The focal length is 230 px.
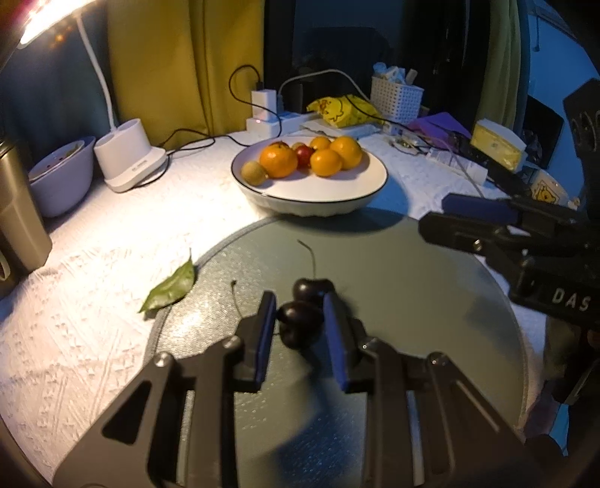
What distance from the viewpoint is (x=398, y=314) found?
0.499ft

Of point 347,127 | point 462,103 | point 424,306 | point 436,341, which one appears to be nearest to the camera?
point 436,341

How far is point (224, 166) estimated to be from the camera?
30.0cm

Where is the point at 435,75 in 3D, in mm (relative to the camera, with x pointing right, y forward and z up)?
(609, 675, 740)

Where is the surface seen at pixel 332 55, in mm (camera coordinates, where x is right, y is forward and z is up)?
(92, 465, 507)

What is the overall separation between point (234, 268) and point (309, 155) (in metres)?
0.173

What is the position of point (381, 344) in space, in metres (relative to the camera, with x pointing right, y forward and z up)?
(0.032, 0.077, -0.038)

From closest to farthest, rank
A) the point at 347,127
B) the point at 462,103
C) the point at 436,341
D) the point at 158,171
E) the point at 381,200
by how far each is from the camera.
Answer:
1. the point at 436,341
2. the point at 381,200
3. the point at 158,171
4. the point at 347,127
5. the point at 462,103

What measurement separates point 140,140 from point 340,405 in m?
0.410

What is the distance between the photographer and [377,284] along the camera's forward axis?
6.70 inches

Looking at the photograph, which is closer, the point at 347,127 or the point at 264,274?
the point at 264,274

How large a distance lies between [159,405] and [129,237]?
20.7 centimetres

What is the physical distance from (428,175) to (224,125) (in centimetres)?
37.2

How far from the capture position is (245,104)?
0.365 meters

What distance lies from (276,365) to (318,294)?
0.169ft

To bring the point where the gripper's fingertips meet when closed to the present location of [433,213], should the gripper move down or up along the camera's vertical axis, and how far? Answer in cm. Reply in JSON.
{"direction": "up", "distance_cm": 5.1}

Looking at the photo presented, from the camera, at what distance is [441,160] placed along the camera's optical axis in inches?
13.33

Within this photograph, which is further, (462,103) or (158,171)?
(462,103)

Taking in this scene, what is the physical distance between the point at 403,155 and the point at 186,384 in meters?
0.419

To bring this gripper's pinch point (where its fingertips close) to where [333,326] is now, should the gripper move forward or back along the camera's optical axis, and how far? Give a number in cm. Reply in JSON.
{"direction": "back", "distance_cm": 3.7}

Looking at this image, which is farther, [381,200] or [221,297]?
[381,200]

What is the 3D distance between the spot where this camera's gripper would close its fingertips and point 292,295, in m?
0.032

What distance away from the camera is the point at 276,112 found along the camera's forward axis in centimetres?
37.8

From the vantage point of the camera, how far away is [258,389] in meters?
0.068

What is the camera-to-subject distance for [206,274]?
16.9 centimetres

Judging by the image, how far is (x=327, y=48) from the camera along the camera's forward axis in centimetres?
44.1

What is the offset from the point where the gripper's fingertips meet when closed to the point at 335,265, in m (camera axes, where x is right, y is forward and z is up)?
(0.029, 0.051, 0.016)
